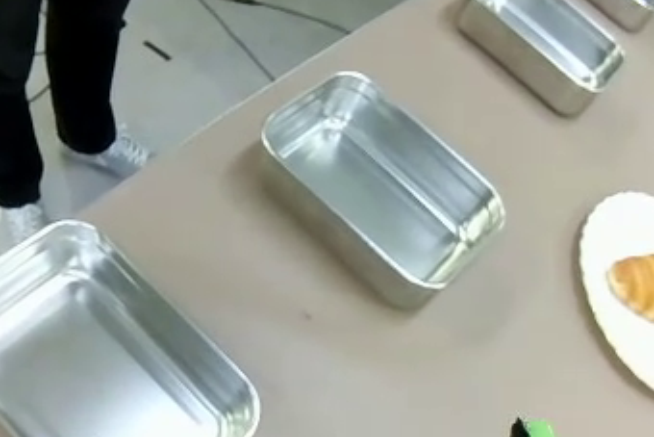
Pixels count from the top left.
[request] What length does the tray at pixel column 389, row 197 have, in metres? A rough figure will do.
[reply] 0.19 metres
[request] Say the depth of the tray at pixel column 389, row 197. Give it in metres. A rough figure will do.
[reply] 0.58 metres
